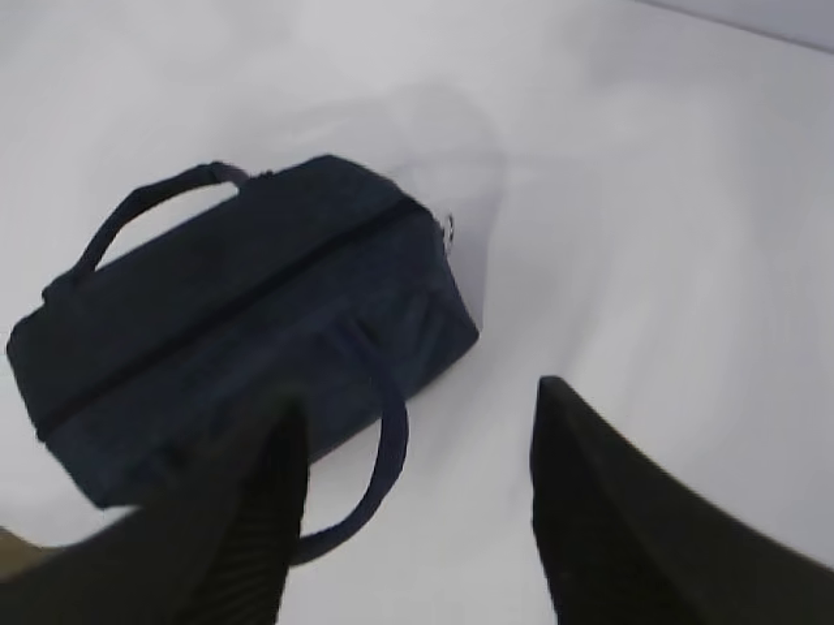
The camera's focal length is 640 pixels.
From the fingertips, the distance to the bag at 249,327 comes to 223 mm.
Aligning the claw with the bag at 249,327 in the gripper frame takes 81 mm to the left and 80 mm down.
